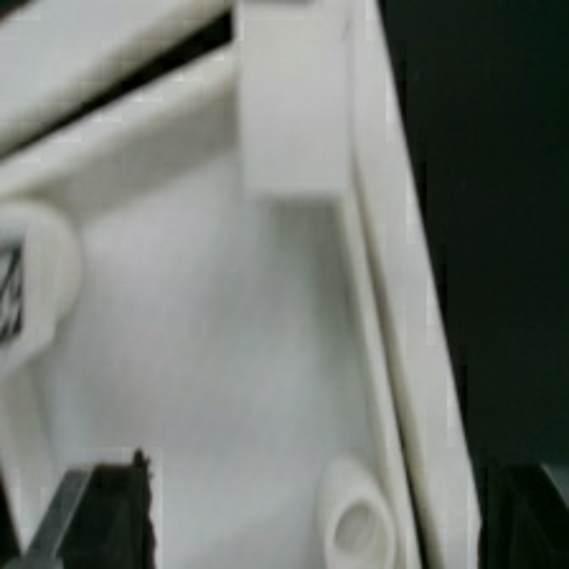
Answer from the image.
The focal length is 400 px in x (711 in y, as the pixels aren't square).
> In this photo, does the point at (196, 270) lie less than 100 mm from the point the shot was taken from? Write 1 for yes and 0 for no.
0
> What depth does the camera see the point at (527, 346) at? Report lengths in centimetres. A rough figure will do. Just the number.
22
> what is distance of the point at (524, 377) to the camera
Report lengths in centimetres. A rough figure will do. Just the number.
22
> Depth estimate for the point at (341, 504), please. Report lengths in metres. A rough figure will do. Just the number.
0.19
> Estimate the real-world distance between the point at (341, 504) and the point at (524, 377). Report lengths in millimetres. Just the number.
111
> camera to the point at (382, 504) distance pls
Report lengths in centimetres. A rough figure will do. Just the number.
19
